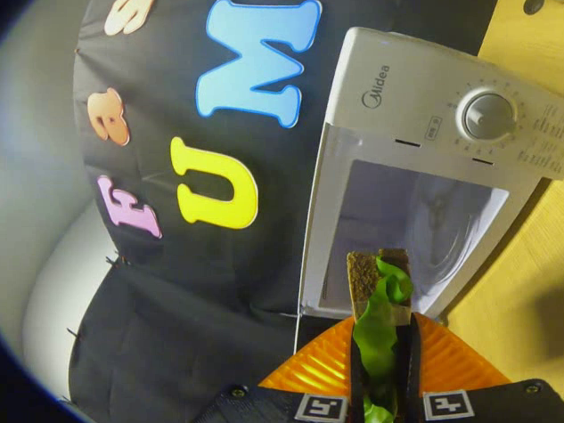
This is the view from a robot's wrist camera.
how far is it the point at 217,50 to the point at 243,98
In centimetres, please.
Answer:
16.6 centimetres
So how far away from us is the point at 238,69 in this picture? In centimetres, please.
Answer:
63.6 centimetres
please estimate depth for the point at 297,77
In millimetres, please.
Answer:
612 millimetres
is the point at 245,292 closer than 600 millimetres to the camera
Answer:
Nope
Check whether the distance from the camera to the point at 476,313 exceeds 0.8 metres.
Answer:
Nope
